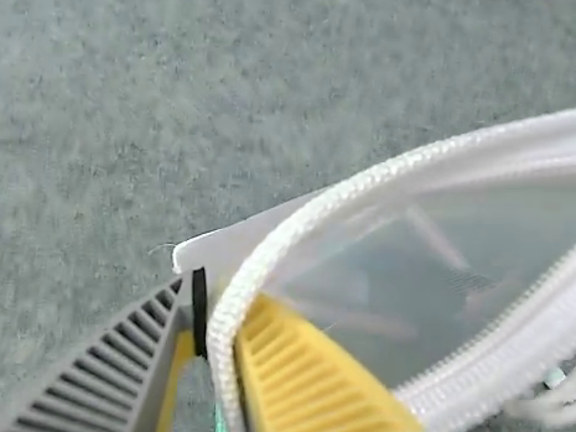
(1) What's the depth of pixel x=183, y=178 in this frame? Roughly is fine.
Solution: 336 mm
(2) I want to know how far pixel x=283, y=194 is from the camera. Roughly is fine.
Solution: 348 mm
(3) Work out how far pixel x=234, y=142 is from the camera's viewpoint. Roughly is fine.
Solution: 353 mm
(4) Report the depth value at pixel x=310, y=12. Roughly is fine.
Solution: 409 mm
(5) which is nearer, pixel x=343, y=135 or pixel x=517, y=136
Solution: Pixel x=517, y=136
